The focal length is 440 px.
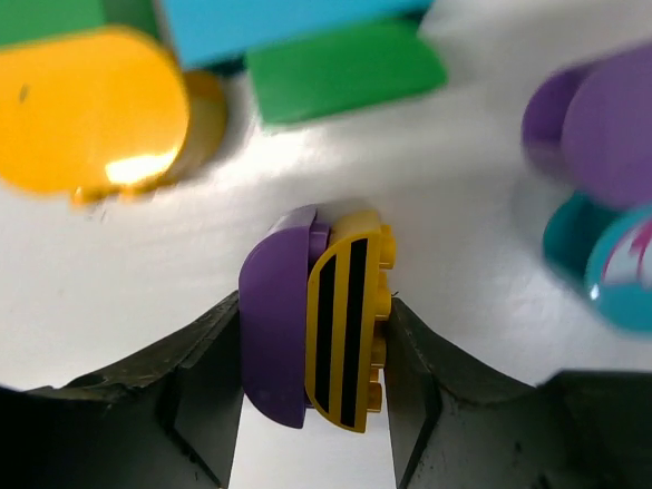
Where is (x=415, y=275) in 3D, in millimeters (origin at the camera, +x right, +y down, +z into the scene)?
(31, 11, 152)

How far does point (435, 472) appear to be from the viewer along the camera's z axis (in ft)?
0.227

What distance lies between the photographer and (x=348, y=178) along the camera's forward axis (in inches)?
5.74

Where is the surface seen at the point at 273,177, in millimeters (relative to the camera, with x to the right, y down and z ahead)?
(-18, -22, 148)

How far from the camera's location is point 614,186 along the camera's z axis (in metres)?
0.109

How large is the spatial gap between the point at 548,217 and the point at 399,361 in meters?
0.078

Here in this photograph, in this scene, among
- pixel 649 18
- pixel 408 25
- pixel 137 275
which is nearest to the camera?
pixel 408 25

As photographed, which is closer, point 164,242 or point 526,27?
point 526,27

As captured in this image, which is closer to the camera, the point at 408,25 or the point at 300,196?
the point at 408,25

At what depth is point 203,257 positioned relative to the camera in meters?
0.158

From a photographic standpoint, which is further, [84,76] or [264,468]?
[264,468]

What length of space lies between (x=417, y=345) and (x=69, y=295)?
138 millimetres

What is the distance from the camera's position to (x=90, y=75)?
4.51 inches

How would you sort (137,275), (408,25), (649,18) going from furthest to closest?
(137,275), (649,18), (408,25)

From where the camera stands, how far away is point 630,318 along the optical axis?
117mm

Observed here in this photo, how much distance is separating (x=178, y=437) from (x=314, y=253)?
0.183 feet

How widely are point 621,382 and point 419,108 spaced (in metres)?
0.119

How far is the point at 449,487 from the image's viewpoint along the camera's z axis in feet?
0.214

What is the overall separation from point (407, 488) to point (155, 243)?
11.5 cm

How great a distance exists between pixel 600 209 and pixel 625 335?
0.060 meters

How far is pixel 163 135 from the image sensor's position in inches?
4.57

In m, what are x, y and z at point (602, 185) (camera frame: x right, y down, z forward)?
(0.070, -0.015, 0.109)

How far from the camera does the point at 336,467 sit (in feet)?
0.579
